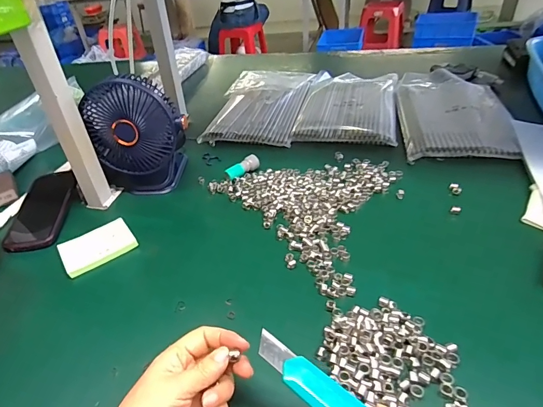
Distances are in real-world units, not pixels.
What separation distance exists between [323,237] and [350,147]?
0.26m

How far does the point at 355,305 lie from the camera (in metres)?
0.41

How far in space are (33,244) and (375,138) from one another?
58.9cm

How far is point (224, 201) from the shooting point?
58.8 cm

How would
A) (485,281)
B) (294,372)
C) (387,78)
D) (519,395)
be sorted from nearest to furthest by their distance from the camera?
(294,372)
(519,395)
(485,281)
(387,78)

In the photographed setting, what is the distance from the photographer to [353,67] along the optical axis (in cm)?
110.5

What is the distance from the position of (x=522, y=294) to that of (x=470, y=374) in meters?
0.12

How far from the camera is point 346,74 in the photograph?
93.9 centimetres

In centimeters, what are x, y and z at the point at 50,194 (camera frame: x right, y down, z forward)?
(-38.3, -1.5, 61.4)

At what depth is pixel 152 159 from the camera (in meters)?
0.59

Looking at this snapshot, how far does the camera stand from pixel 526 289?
43.5cm

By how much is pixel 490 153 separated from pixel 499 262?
24.1 centimetres

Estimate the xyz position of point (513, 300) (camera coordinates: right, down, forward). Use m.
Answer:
(0.248, 0.100, 0.422)

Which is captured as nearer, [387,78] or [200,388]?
[200,388]

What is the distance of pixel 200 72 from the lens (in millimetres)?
1165

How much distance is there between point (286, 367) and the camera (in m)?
0.28

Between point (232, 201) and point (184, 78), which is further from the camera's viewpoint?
point (184, 78)

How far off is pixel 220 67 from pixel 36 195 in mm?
773

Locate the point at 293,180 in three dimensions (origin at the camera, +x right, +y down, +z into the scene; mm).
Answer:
(32, -37, 609)

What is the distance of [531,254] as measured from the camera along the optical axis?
0.47 metres

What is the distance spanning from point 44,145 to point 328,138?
627 millimetres

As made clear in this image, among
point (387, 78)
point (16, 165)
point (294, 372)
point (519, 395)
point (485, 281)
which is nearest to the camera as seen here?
point (294, 372)
